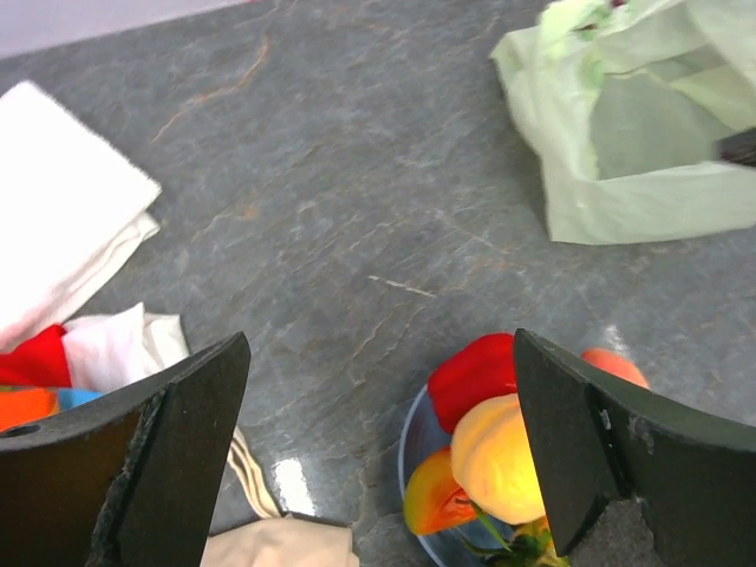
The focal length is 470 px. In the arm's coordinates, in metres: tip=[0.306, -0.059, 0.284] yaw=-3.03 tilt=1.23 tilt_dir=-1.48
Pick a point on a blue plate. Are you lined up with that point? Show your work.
Blue plate: at (423, 436)
Where the gripper would land if it went straight down: (368, 412)
Error right in the picture ~ 0.046 m
Error up in the picture ~ -0.021 m
Picture right, in the arm's axes = (cos(yaw), sin(yaw)) = (cos(-3.03), sin(-3.03)) = (-0.994, -0.111)
Picture up, in the arm's axes = (-sin(yaw), cos(yaw)) = (0.111, -0.994)
Move = error right * picture right + error up * picture up = 0.046 * (-0.994, -0.111) + (-0.021) * (0.111, -0.994) = (-0.048, 0.016) m
Goal = tip + move = (0.306, -0.059) + (-0.048, 0.016) = (0.258, -0.043) m
Distance to move = sqrt((-0.048)**2 + 0.016**2) = 0.051 m
Lined up (within 0.02 m)? 0.051 >= 0.02, so no
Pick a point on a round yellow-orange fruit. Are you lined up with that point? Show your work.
Round yellow-orange fruit: at (491, 460)
Where the gripper would land if it went straight down: (368, 412)
Error right in the picture ~ 0.075 m
Error up in the picture ~ -0.039 m
Picture right, in the arm's axes = (cos(yaw), sin(yaw)) = (cos(-3.03), sin(-3.03)) = (-0.994, -0.111)
Picture up, in the arm's axes = (-sin(yaw), cos(yaw)) = (0.111, -0.994)
Move = error right * picture right + error up * picture up = 0.075 * (-0.994, -0.111) + (-0.039) * (0.111, -0.994) = (-0.079, 0.030) m
Goal = tip + move = (0.306, -0.059) + (-0.079, 0.030) = (0.227, -0.029) m
Distance to move = sqrt((-0.079)**2 + 0.030**2) = 0.085 m
Lined up (within 0.02 m)? 0.085 >= 0.02, so no
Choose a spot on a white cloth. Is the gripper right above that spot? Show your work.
White cloth: at (113, 351)
Where the gripper would land if it went straight down: (368, 412)
Error right in the picture ~ -0.204 m
Error up in the picture ~ 0.042 m
Picture right, in the arm's axes = (cos(yaw), sin(yaw)) = (cos(-3.03), sin(-3.03)) = (-0.994, -0.111)
Picture up, in the arm's axes = (-sin(yaw), cos(yaw)) = (0.111, -0.994)
Move = error right * picture right + error up * picture up = -0.204 * (-0.994, -0.111) + 0.042 * (0.111, -0.994) = (0.207, -0.019) m
Goal = tip + move = (0.306, -0.059) + (0.207, -0.019) = (0.513, -0.078) m
Distance to move = sqrt(0.207**2 + (-0.019)**2) = 0.208 m
Lined up (within 0.02 m)? 0.208 >= 0.02, so no
